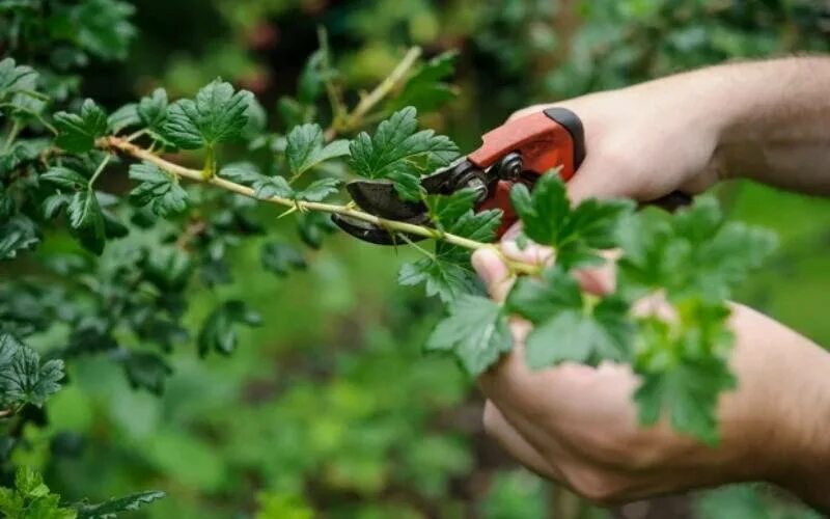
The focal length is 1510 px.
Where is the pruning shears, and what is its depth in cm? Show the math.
Position in the image: (485, 173)
Opposite edges: (332, 217), (687, 195)
Size in pixels = √((687 − 332)² + (217 − 195)²) = 356 px
Real size ≈ 20.1 cm
Depth = focal length × real size ÷ size in pixels = 1510 × 20.1 ÷ 356 = 85.3 cm
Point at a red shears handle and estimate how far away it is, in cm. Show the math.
Position in the image: (533, 149)
Opposite edges: (477, 208), (578, 117)
Size in pixels = √((578 − 477)² + (208 − 117)²) = 136 px
Real size ≈ 7.8 cm
Depth = focal length × real size ÷ size in pixels = 1510 × 7.8 ÷ 136 = 86.6 cm
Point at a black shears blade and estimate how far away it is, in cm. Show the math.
Position in the image: (389, 208)
Opposite edges: (338, 226), (449, 187)
Size in pixels = √((449 − 338)² + (226 − 187)²) = 118 px
Real size ≈ 6.0 cm
Depth = focal length × real size ÷ size in pixels = 1510 × 6.0 ÷ 118 = 76.8 cm
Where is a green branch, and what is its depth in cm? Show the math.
Position in the image: (305, 205)
Opposite edges: (100, 145), (535, 267)
Size in pixels = √((535 − 100)² + (267 − 145)²) = 452 px
Real size ≈ 22.7 cm
Depth = focal length × real size ÷ size in pixels = 1510 × 22.7 ÷ 452 = 75.8 cm
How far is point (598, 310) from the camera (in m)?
0.631
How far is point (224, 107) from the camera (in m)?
0.750
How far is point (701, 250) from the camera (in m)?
0.621
